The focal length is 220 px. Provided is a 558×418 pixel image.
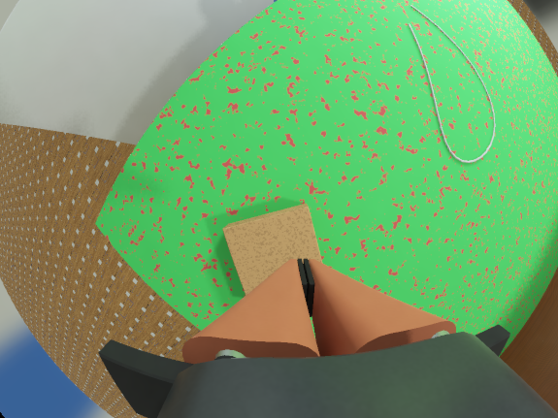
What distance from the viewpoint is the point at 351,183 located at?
232 mm

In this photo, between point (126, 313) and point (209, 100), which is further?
point (126, 313)

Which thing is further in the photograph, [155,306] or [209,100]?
[155,306]

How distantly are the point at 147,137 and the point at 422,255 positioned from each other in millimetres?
379

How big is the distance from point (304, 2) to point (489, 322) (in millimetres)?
634

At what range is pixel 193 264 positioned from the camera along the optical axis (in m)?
0.253

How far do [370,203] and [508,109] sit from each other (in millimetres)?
331

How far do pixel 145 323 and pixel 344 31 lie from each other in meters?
1.862

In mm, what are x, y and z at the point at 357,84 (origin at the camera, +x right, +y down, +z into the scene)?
(89, -142, 216)

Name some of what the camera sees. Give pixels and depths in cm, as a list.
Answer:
- box (270, 242): 21.7 cm

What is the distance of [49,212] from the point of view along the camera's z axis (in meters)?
1.220

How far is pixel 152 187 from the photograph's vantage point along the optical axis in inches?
9.52

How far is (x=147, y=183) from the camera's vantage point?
0.241 m

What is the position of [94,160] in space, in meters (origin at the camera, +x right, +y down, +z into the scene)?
(-1.276, -0.319, 1.137)

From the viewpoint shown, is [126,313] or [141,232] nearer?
[141,232]

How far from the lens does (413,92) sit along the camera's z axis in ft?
0.697

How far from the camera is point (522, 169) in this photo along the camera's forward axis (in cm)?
21.3

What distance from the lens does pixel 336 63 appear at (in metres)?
0.213
